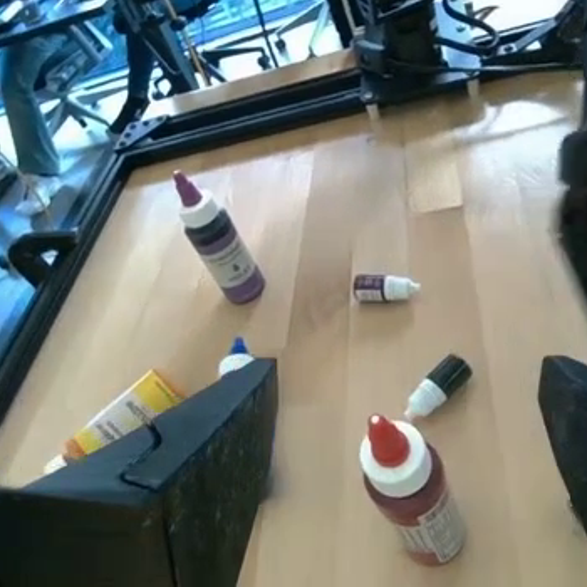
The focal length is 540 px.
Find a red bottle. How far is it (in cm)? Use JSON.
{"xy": [406, 488], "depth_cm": 21.6}
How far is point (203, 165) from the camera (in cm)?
63.5
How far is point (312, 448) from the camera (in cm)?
34.2
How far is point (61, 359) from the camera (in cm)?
47.1
